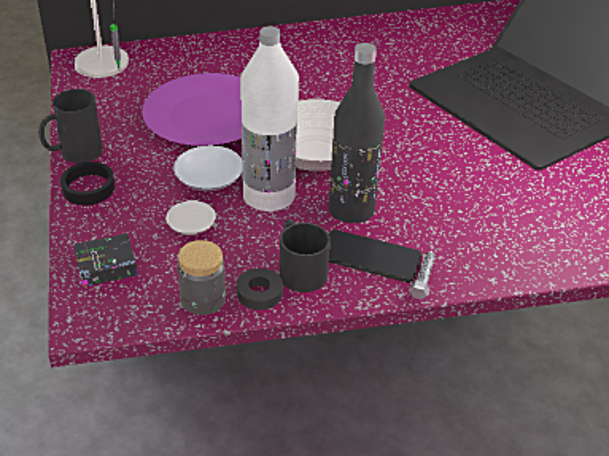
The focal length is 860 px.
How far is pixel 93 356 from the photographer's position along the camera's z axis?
1.21 metres

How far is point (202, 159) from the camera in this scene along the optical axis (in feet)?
5.00

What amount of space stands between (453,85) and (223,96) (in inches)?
17.54

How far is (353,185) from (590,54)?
0.61 m

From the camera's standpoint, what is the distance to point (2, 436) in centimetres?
215.6

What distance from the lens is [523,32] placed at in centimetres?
178.1

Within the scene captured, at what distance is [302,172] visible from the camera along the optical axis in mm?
1522

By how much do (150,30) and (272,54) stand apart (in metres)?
0.67

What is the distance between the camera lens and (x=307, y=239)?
132.7 centimetres

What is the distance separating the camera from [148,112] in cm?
162.0

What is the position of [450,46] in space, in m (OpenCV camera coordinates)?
(0.300, -0.379, 1.852)

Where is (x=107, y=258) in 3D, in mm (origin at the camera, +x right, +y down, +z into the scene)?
(-303, 47, 1304)

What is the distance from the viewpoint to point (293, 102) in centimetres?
132.2

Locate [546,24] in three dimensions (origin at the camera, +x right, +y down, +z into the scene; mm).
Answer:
(463, -397, 1752)

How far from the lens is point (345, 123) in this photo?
4.282 ft
